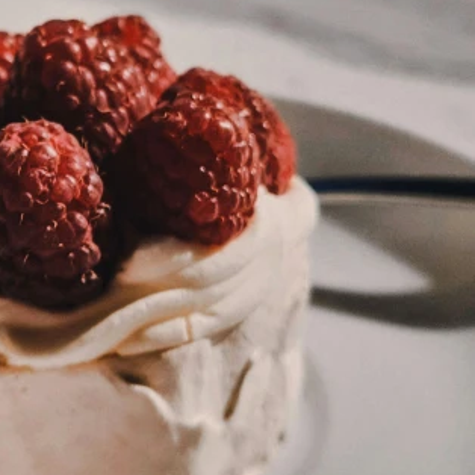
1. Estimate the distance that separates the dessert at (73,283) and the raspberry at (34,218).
1.2 cm
